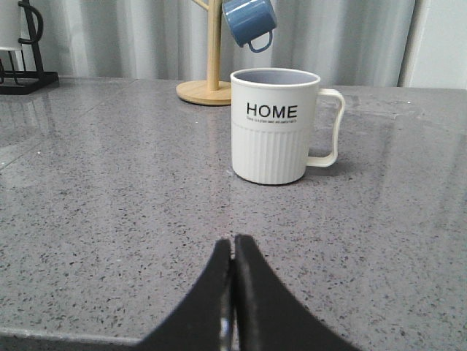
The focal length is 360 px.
Please say distance from gripper finger tip until the cup.
A: 8 in
B: 5 in
A
